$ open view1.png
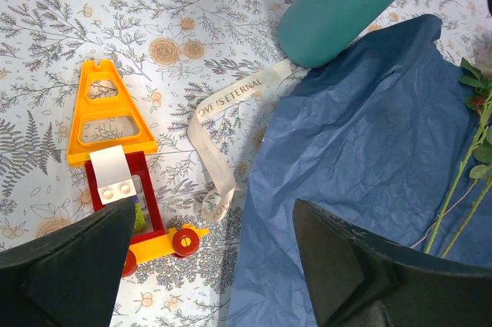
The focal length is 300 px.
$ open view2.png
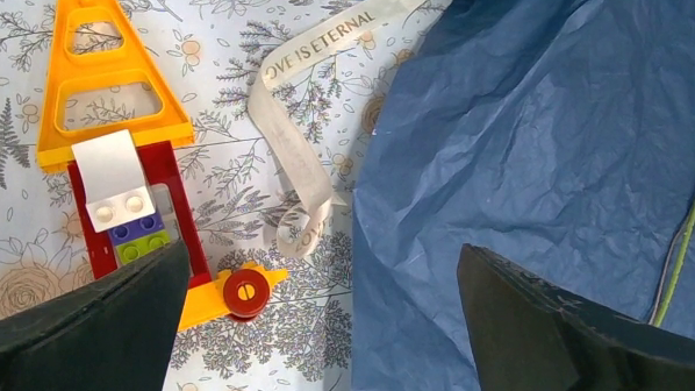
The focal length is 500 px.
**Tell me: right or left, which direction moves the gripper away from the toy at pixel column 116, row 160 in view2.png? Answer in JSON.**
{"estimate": "right"}

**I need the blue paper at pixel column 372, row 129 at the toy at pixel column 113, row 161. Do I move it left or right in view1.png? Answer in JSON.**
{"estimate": "left"}

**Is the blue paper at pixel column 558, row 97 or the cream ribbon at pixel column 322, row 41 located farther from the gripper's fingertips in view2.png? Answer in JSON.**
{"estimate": "blue paper"}

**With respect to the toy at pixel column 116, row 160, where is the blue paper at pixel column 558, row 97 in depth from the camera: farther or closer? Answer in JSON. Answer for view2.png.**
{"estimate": "farther"}

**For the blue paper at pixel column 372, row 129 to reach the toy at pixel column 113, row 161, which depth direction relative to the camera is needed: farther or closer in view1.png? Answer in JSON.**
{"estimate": "closer"}

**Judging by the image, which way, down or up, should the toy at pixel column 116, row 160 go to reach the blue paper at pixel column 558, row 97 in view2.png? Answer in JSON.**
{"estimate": "up"}

